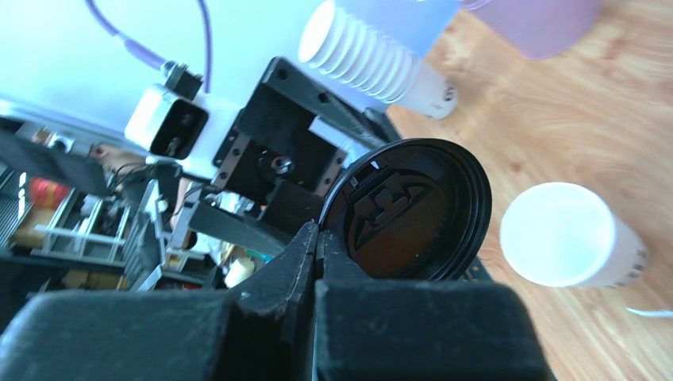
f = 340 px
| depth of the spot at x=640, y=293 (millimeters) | 311 |
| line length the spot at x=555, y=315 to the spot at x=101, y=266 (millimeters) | 4347 |
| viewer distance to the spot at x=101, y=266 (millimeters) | 3654 |
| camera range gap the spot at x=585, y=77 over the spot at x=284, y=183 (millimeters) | 138 |
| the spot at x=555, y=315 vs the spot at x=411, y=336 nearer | spot at x=411, y=336 |
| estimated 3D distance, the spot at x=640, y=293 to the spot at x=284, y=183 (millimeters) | 339 |
